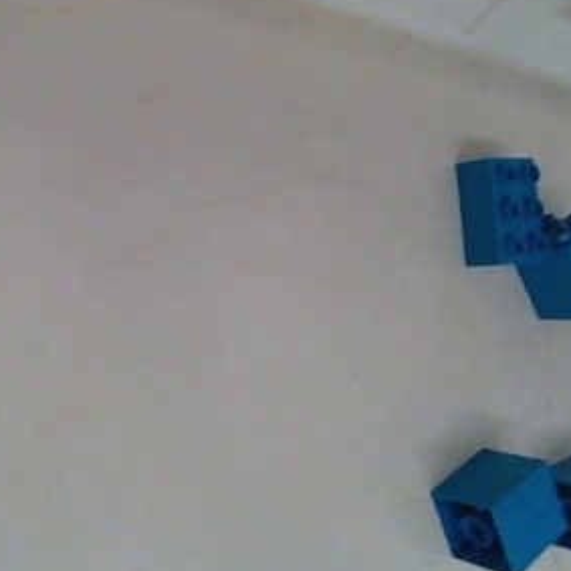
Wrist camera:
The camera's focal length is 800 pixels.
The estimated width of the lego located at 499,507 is 0.053 metres.
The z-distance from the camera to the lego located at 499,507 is 0.311 metres.
